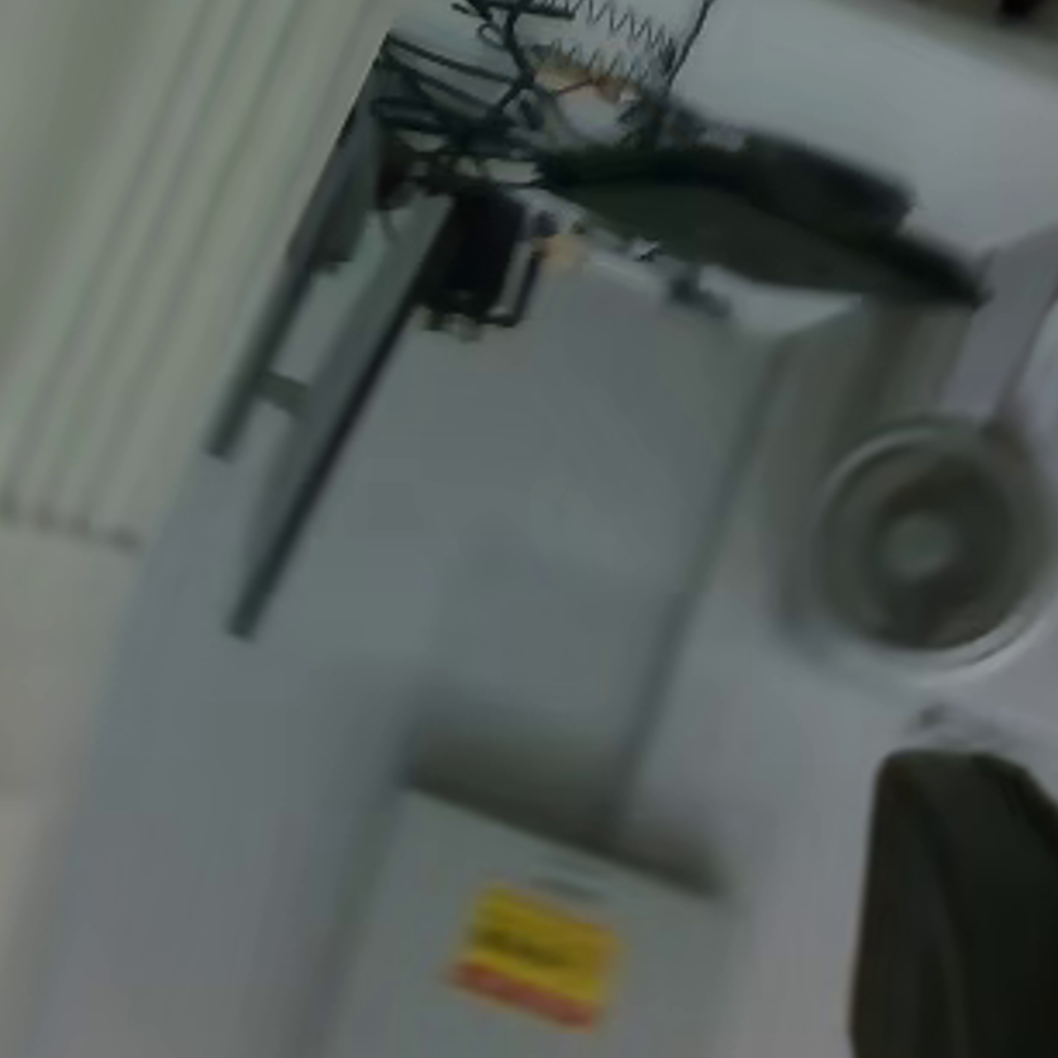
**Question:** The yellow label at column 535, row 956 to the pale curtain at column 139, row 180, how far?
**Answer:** 6.9 feet.

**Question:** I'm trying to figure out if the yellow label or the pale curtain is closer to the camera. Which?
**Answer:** The pale curtain.

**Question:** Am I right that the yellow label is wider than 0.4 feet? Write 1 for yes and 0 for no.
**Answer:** 1

